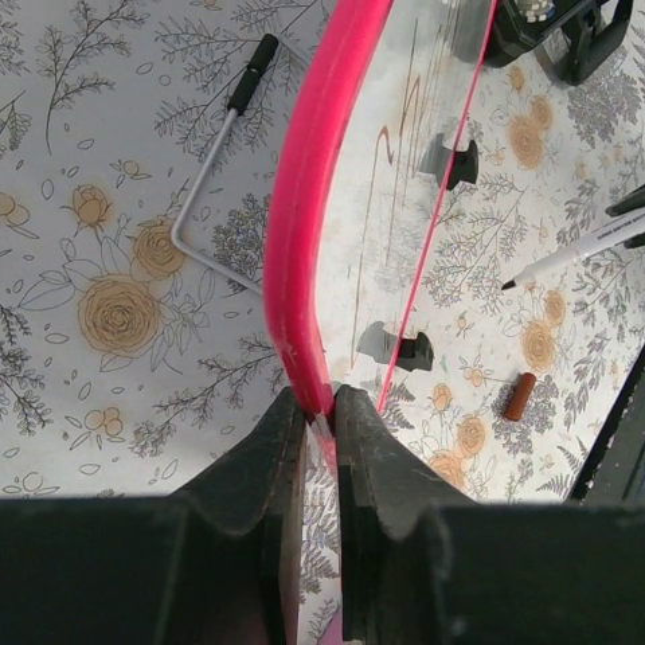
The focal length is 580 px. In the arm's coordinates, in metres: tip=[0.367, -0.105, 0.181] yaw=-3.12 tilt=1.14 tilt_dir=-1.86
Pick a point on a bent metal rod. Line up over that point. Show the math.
Bent metal rod: pixel (203, 175)
Going straight down, the gripper lands at: (148, 415)
Error right in the picture: about 0.021 m
Error up in the picture: about 0.130 m
Picture right, in the arm's axes = (cos(yaw), sin(yaw)) = (cos(-3.12), sin(-3.12)) = (-1.000, -0.022)
Picture up, in the arm's axes = (-sin(yaw), cos(yaw)) = (0.022, -1.000)
Move = error right * picture right + error up * picture up = 0.021 * (-1.000, -0.022) + 0.130 * (0.022, -1.000) = (-0.018, -0.130) m
New position = tip + move = (0.367, -0.105) + (-0.018, -0.130) = (0.349, -0.235) m
Distance to move = sqrt((-0.018)^2 + (-0.130)^2) = 0.131 m
Lined up before moving (within 0.02 m)? 0.131 >= 0.02, so no
